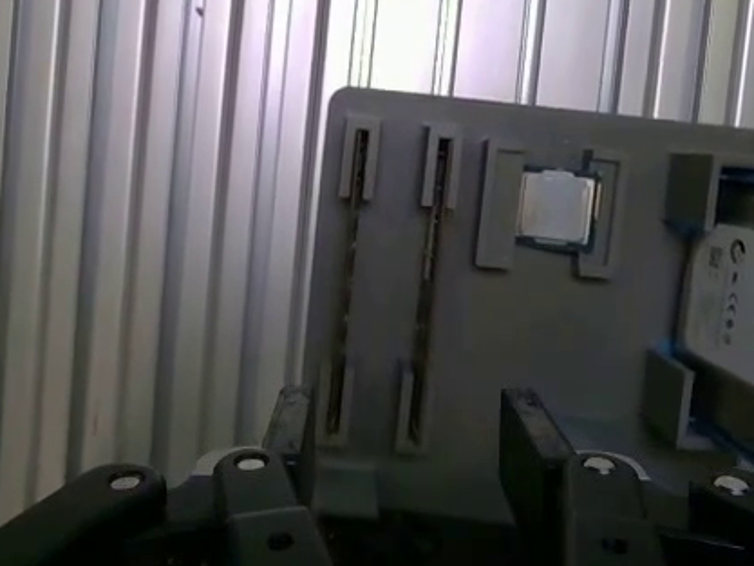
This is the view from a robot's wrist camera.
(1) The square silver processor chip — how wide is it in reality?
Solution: Edge to edge, the square silver processor chip spans 0.032 metres.
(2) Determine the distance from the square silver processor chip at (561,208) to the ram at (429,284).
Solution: The distance from the square silver processor chip to the ram is 0.069 metres.
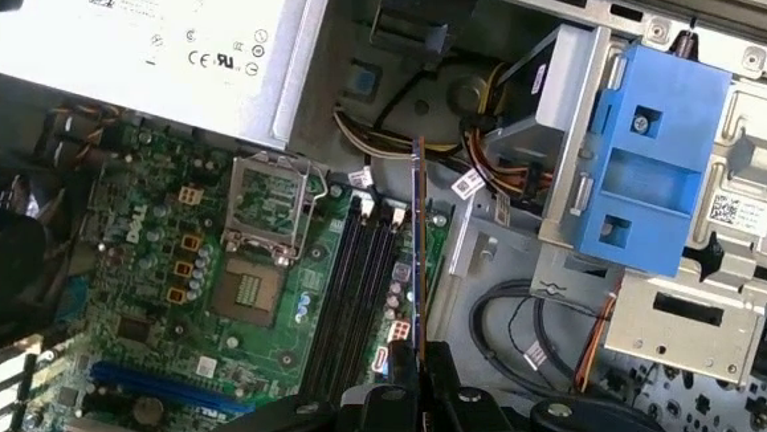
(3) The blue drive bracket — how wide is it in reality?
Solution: Edge to edge, the blue drive bracket spans 0.045 metres.
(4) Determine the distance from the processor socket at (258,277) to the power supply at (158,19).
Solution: The distance from the processor socket to the power supply is 0.191 metres.
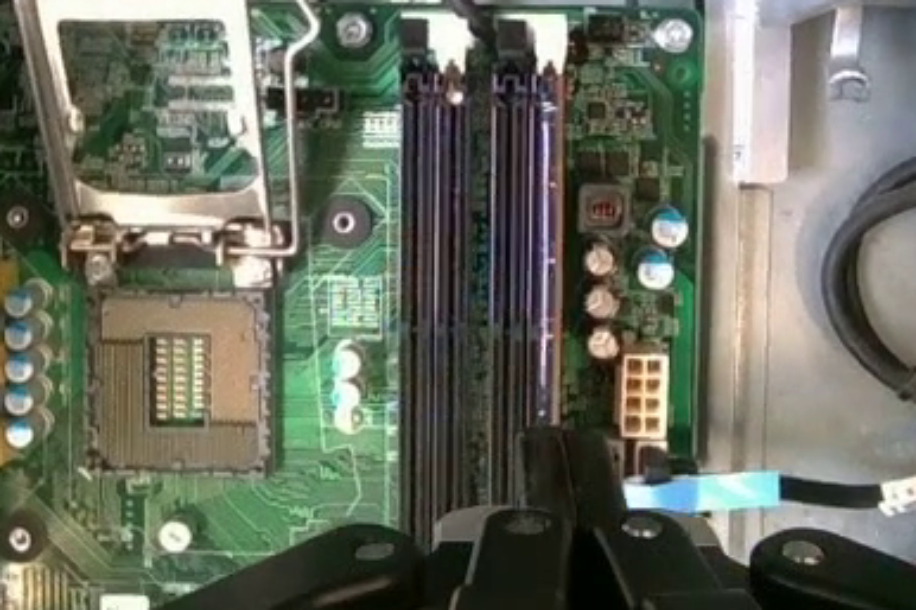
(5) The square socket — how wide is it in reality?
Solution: Edge to edge, the square socket spans 0.040 metres.
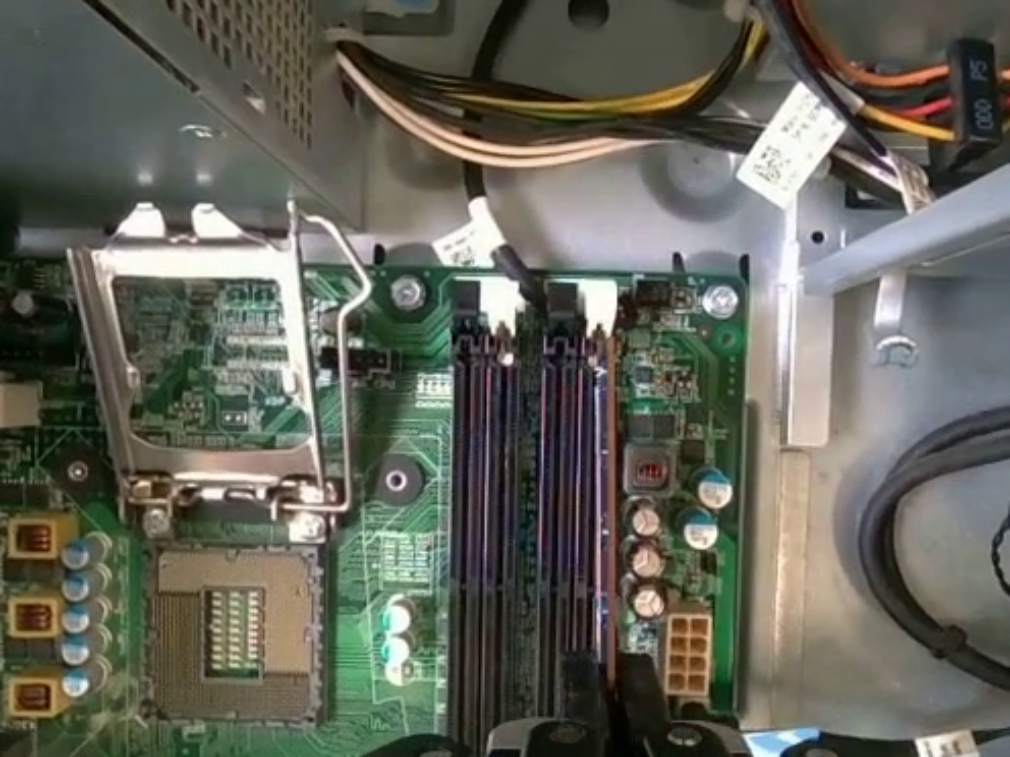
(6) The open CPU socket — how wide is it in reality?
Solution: Edge to edge, the open CPU socket spans 0.041 metres.
